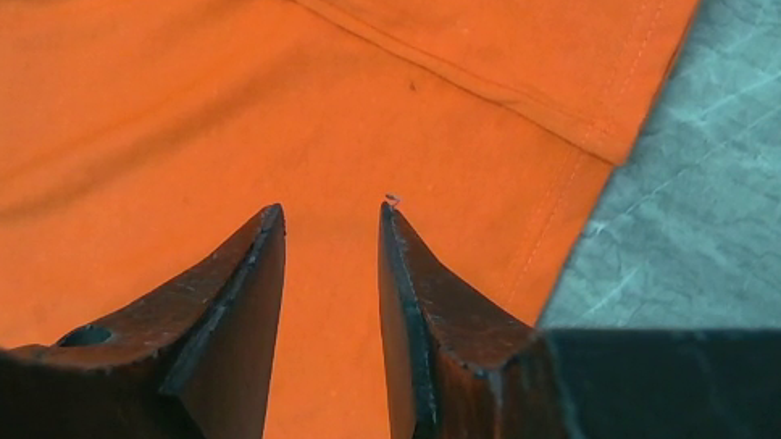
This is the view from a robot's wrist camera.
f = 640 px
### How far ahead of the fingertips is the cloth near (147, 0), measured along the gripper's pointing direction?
I'd say 170 millimeters.

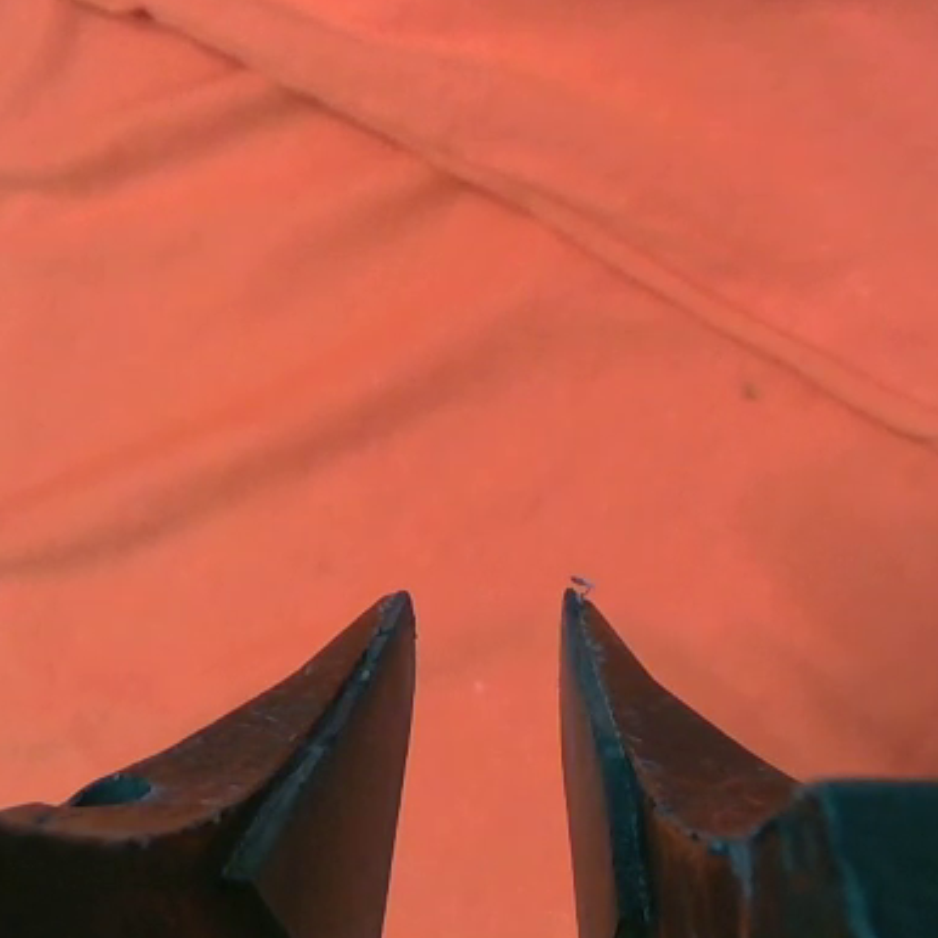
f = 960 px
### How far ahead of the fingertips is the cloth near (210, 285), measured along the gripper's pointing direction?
I'd say 133 millimeters.

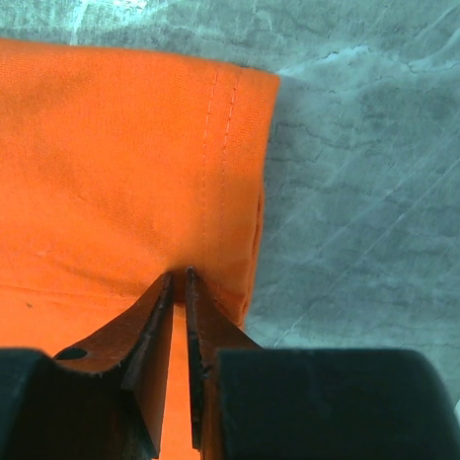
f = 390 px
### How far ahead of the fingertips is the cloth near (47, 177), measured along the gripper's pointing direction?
I'd say 19 millimeters.

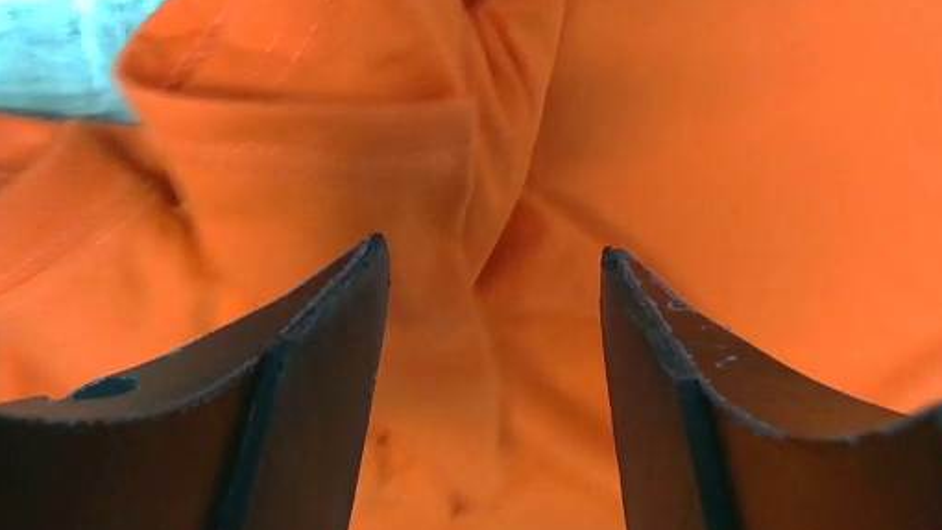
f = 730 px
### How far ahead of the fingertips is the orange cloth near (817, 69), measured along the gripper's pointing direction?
I'd say 98 millimeters.

